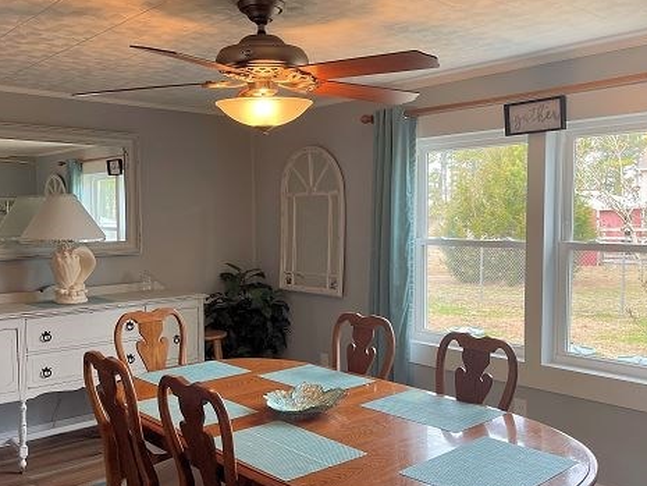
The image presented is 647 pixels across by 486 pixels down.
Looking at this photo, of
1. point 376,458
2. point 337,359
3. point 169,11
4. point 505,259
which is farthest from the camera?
point 505,259

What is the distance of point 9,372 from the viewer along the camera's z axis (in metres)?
3.64

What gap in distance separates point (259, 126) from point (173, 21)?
2.06 ft

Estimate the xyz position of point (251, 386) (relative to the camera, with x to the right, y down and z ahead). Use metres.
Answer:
(-0.30, 0.59, 2.75)

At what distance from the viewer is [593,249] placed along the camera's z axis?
11.3 feet

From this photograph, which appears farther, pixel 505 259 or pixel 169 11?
pixel 505 259

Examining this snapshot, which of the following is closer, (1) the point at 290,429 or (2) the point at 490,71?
(1) the point at 290,429

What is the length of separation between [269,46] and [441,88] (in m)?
1.98

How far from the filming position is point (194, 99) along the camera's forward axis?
4553mm

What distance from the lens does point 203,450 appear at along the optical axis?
1.84 metres

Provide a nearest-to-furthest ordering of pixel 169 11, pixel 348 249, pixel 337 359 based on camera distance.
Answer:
1. pixel 169 11
2. pixel 337 359
3. pixel 348 249

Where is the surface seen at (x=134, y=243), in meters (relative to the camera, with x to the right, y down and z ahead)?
(-1.31, 0.00, 4.60)

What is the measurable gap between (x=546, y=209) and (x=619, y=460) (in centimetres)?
128

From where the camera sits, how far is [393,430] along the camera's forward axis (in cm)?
220

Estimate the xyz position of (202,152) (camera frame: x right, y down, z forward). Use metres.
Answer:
(-0.90, -0.67, 4.99)

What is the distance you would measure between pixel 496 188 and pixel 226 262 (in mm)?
2207

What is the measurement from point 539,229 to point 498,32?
1068 mm

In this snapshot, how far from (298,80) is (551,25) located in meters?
1.22

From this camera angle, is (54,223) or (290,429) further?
(54,223)

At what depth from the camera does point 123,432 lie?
2209mm

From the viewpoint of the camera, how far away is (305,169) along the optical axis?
4.83m

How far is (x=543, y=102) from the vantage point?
11.4 feet

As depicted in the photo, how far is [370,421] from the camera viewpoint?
90.6 inches
